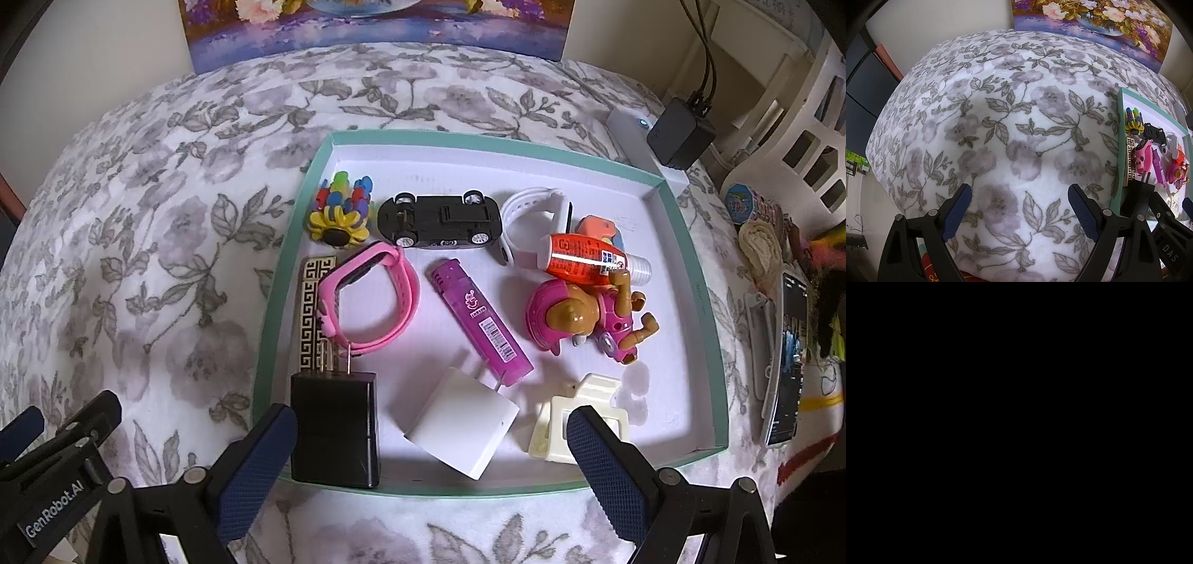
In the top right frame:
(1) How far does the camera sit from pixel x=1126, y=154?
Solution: I'd estimate 153 mm.
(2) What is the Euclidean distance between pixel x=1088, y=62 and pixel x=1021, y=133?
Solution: About 260 mm apart.
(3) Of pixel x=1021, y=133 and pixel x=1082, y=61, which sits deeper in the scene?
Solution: Pixel x=1082, y=61 is further.
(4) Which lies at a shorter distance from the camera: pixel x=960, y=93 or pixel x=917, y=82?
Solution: pixel x=960, y=93
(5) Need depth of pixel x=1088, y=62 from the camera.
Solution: Looks like 246 mm.
